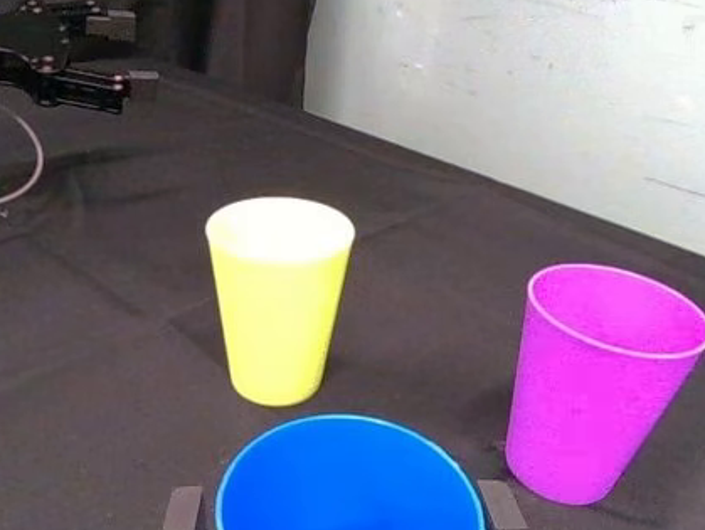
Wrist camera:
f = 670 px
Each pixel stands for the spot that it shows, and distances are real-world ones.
**Question:** Report the point-to-point distance between the spot at (224, 519) and the spot at (86, 386). Reply in plain English.
**Answer:** From the spot at (224, 519) to the spot at (86, 386) it is 0.174 metres.

**Question:** The spot at (270, 118) is less than 1.6 metres from camera, true? (yes/no)
**Answer:** Yes.

**Question:** Would you say the spot at (86, 386) or the spot at (673, 281) is farther from the camera? Reply in plain English.
**Answer:** Between the spot at (86, 386) and the spot at (673, 281), the object deeper in the scene is the spot at (673, 281).

**Question:** Which sits in front relative to the camera, the spot at (224, 519) or the spot at (317, 111)? Reply in plain English.
**Answer:** Depth-wise, of the spot at (224, 519) and the spot at (317, 111), the nearer is the spot at (224, 519).

**Question:** What depth does the camera see the spot at (683, 401) at? Reply in plain English.
**Answer:** Judging by eye, the spot at (683, 401) is 0.337 metres from the camera.

**Question:** How far away does the spot at (53, 347) sit from the point where this was shot? Reply in plain English.
**Answer:** The spot at (53, 347) is at a depth of 0.328 metres.

**Question:** Give me the direct distance from the spot at (683, 401) to the spot at (317, 111). Reply in plain English.
**Answer:** The Euclidean distance from the spot at (683, 401) to the spot at (317, 111) measures 0.874 metres.

